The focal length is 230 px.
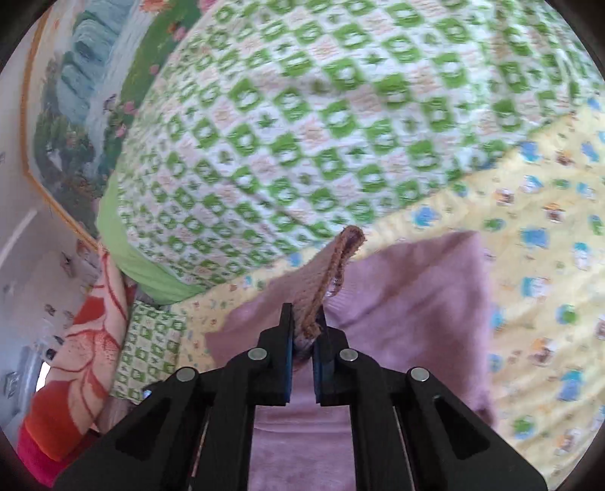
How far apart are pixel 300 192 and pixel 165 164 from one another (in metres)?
0.23

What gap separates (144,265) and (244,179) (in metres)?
0.47

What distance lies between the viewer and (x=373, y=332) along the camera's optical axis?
10.11 inches

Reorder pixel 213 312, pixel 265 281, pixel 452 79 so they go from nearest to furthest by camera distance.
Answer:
pixel 452 79 < pixel 265 281 < pixel 213 312

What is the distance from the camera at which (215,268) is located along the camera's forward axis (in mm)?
498

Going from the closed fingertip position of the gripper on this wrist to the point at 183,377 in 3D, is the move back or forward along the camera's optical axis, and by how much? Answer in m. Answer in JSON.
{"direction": "back", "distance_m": 0.058}

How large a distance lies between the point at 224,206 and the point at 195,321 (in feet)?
1.28

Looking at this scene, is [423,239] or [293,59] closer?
[293,59]

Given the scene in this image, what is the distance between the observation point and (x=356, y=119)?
232 mm

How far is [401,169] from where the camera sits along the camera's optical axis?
261 mm

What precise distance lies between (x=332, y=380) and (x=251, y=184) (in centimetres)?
29.1

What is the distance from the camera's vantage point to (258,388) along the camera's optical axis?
0.236 feet

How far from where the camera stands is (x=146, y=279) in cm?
60.7

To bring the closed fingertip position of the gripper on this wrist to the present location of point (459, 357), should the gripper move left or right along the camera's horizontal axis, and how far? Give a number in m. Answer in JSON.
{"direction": "right", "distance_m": 0.150}

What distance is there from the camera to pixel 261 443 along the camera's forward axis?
0.872ft

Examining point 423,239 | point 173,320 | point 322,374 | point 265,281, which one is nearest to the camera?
point 322,374

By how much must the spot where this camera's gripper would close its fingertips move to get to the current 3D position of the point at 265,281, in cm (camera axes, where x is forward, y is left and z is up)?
(32.0, 6.9, -2.5)

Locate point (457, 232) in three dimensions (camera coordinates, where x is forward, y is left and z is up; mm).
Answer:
(242, -196, 22)

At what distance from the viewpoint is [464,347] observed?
16.6cm

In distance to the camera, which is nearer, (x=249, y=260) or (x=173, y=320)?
(x=249, y=260)

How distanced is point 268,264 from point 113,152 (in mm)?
807

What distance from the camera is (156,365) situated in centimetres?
54.7

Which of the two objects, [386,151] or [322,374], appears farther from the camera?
[386,151]

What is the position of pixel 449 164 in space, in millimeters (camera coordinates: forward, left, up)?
(236, -189, 108)

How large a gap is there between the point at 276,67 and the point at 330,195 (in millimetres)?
185

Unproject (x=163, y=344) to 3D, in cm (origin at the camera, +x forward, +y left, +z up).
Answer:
(58.0, 41.8, -28.9)

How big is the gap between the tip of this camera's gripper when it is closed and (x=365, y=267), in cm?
19.8
